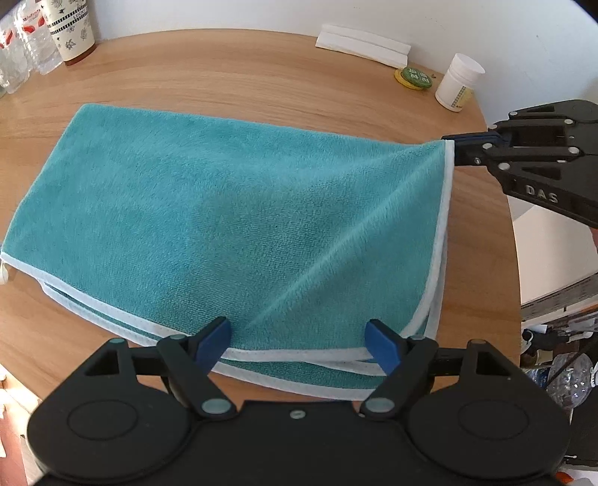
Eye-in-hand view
Input: Work out how far the spot at 412,267 is from the camera's viewpoint.
Output: About 14.9 cm.
Input: Work out how far the spot at 203,337 is from the camera's viewpoint.
Output: About 10.4 cm.
Input: Work out how far the spot at 383,56 is from the camera's viewpoint.
Output: About 26.8 cm.
Input: Work out how far the spot at 426,128 is from the camera's viewpoint.
Output: About 23.2 cm.
Input: Work out how far the spot at 453,118 is from the camera's viewpoint.
Output: About 24.8 cm.
Input: Work out how far the spot at 379,288 is from the camera's viewpoint.
Output: About 14.4 cm.
